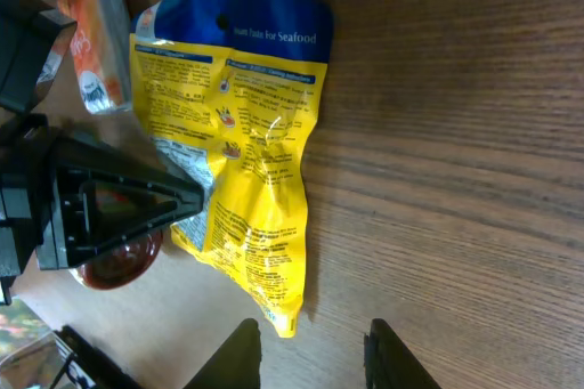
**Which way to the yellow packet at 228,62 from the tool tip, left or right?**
That's left.

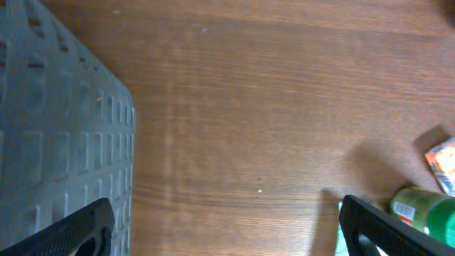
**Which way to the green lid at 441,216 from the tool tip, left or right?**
That's right.

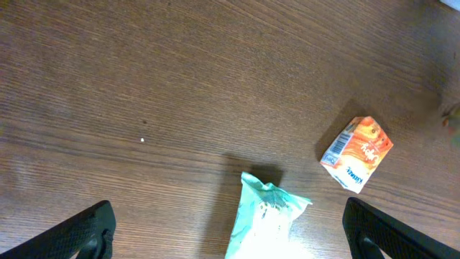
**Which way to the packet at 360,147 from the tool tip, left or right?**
That's right.

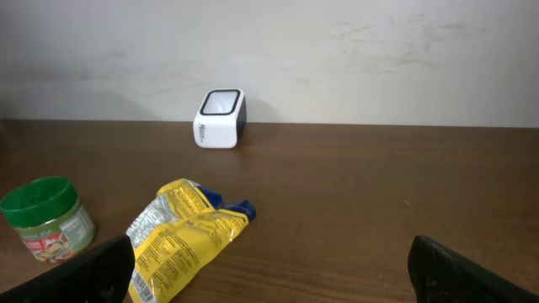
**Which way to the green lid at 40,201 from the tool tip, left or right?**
That's left.

